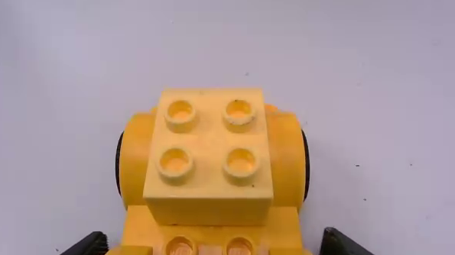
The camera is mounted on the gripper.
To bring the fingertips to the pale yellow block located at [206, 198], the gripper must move zero inches left, one inch up and zero inches back.
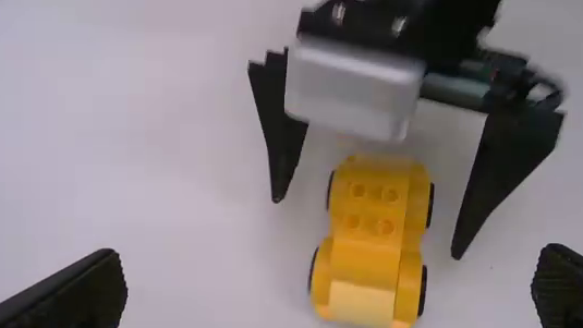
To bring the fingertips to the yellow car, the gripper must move one inch right, three inches down and three inches forward.
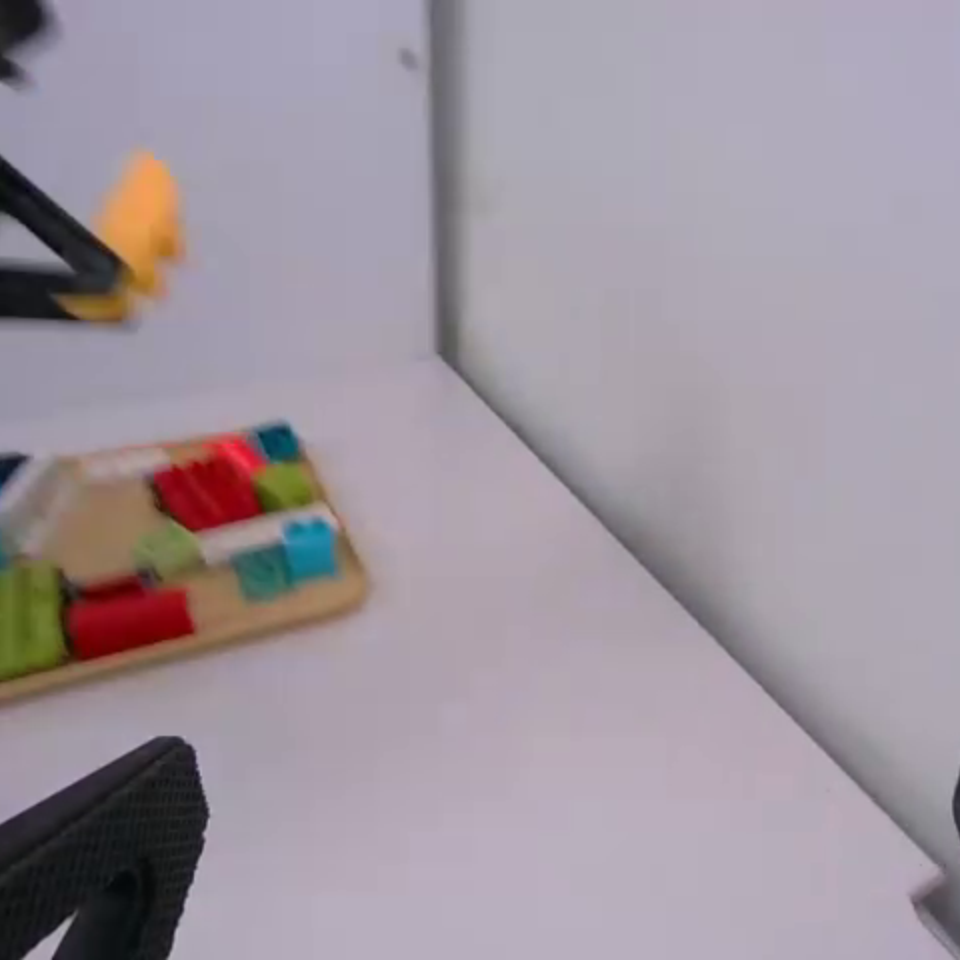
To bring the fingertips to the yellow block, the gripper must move six inches left, one inch up and nine inches forward.
